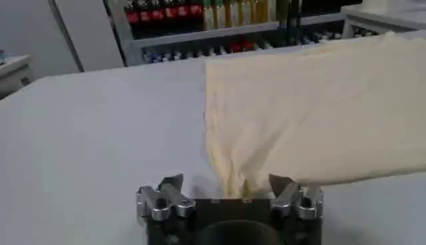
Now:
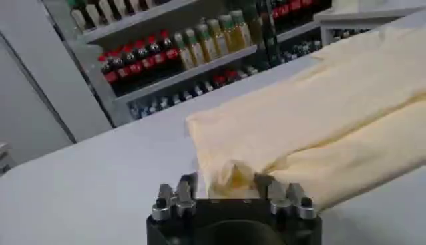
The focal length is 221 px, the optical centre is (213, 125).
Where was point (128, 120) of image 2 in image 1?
[140, 63]
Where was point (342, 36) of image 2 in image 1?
[363, 35]
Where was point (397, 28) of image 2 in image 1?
[402, 40]
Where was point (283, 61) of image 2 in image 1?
[299, 44]
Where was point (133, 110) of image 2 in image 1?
[146, 56]
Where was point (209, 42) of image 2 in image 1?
[234, 7]
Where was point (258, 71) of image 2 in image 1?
[273, 47]
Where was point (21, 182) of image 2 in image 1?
[51, 90]
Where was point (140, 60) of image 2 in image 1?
[163, 8]
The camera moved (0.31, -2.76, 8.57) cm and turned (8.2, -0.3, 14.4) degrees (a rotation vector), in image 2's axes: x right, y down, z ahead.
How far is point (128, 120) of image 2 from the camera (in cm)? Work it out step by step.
Match in image 1: (140, 63)
Lens distortion: small
Corrected for the turn = (140, 63) rotated by (-8.2, 0.3, -14.4) degrees = (134, 115)
Disparity in x = 134 - 128 = 6 px, too small to triangulate
Estimated depth ~ 136.6 cm
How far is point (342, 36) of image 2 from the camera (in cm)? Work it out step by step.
Match in image 1: (363, 35)
Lens distortion: small
Corrected for the turn = (363, 35) rotated by (-8.2, 0.3, -14.4) degrees = (334, 37)
Disparity in x = 334 - 342 = -8 px, too small to triangulate
Estimated depth ~ 135.4 cm
